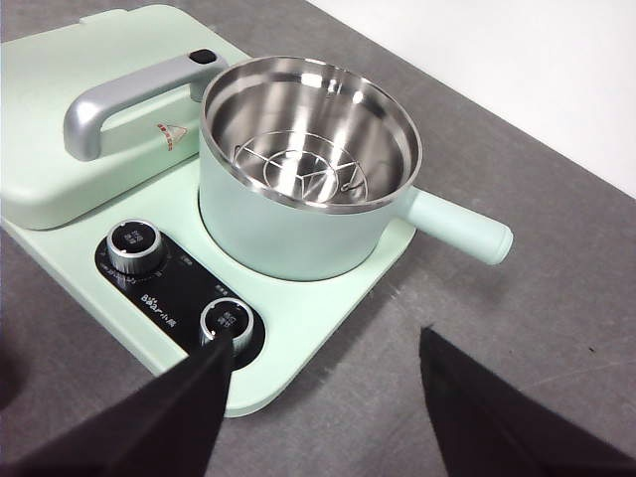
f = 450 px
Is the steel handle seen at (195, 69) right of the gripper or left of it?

Left, I think.

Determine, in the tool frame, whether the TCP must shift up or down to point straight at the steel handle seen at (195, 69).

It's up.

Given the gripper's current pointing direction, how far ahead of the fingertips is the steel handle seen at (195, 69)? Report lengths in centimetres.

26.0 cm more.

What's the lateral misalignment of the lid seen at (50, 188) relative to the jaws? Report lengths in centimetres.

Close to 18.0 cm to the left.

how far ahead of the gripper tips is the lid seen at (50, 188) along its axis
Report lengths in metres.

Approx. 0.180 m.

